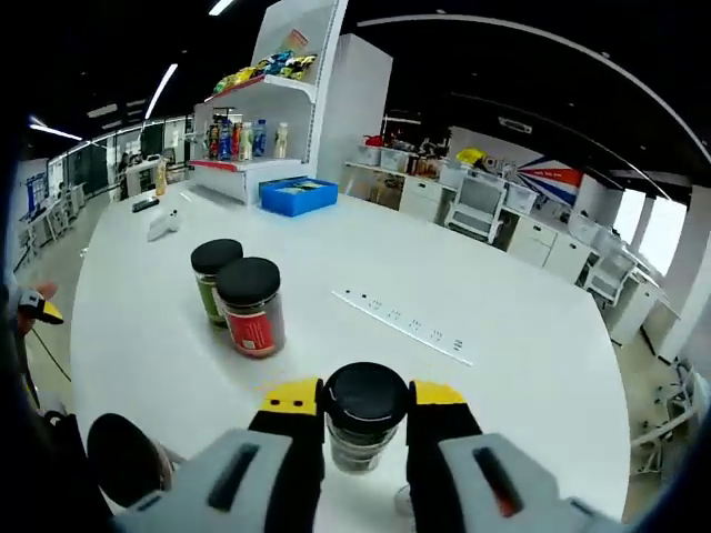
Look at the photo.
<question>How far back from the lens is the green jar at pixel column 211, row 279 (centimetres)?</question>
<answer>27 centimetres</answer>
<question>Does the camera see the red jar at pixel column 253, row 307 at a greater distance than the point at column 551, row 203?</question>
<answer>no</answer>
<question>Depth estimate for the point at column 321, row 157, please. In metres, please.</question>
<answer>2.48 metres</answer>
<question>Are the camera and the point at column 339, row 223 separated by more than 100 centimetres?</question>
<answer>no</answer>
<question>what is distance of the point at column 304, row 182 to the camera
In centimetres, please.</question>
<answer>94 centimetres</answer>
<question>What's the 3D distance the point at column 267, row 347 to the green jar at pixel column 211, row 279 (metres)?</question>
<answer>0.12 metres</answer>
